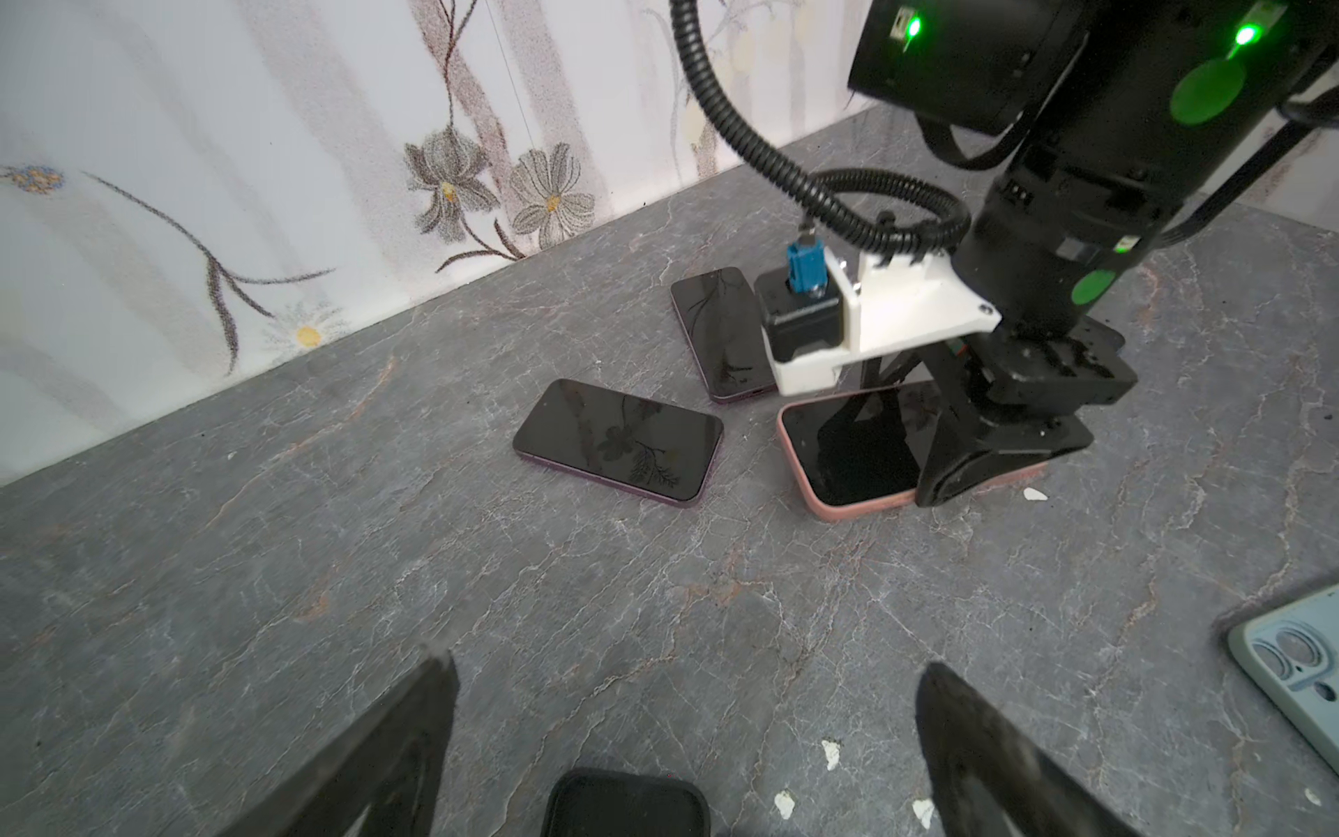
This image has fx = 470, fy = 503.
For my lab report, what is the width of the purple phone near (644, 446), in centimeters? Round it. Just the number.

7

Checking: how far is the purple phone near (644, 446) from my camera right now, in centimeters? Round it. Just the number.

33

